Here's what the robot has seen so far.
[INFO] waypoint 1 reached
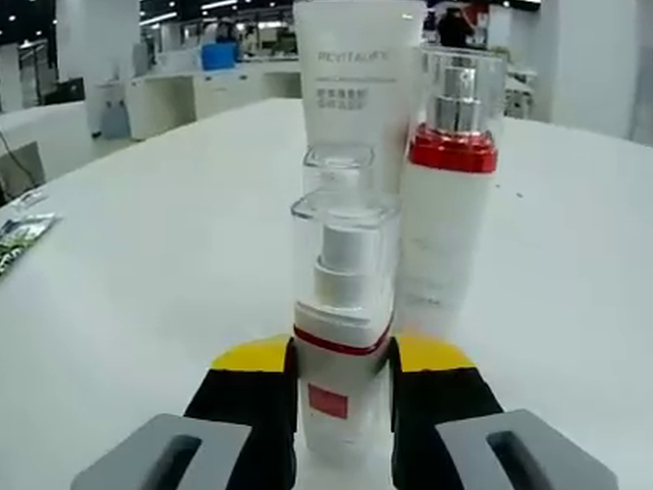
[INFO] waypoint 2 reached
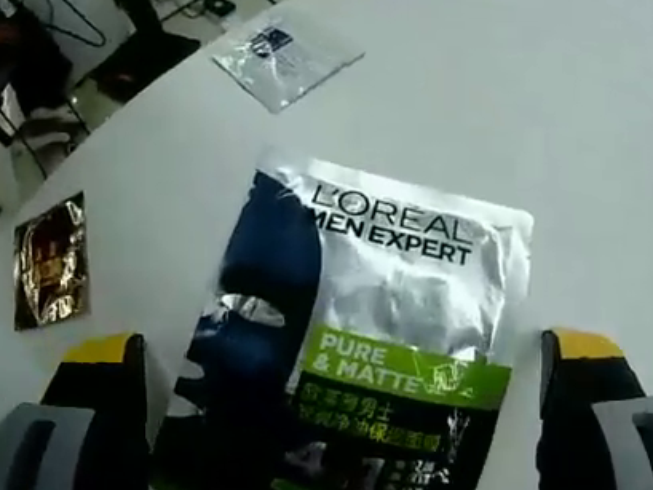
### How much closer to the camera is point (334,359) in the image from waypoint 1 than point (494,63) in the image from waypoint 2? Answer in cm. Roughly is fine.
5 cm

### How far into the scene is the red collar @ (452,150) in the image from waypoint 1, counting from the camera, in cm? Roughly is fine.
12 cm

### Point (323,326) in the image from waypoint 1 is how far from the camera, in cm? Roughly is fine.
9 cm

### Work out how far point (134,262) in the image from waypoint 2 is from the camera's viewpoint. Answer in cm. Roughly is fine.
13 cm

